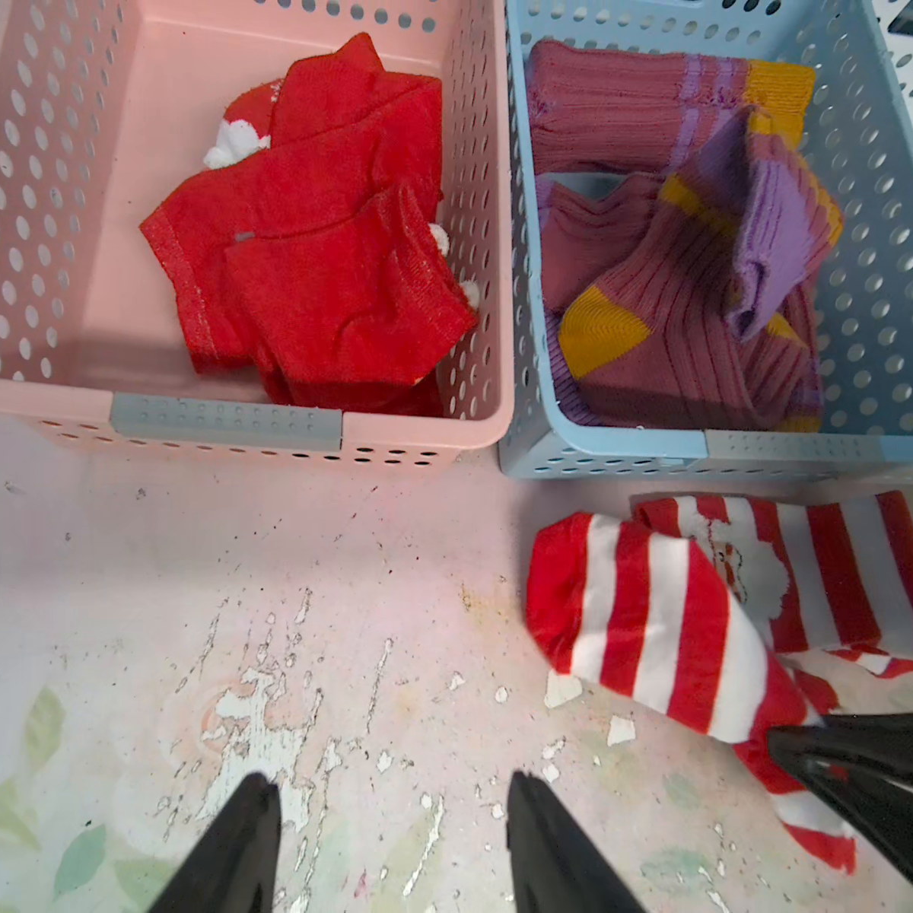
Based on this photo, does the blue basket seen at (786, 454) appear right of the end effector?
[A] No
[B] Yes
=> B
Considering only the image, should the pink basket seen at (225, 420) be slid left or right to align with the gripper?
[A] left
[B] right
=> B
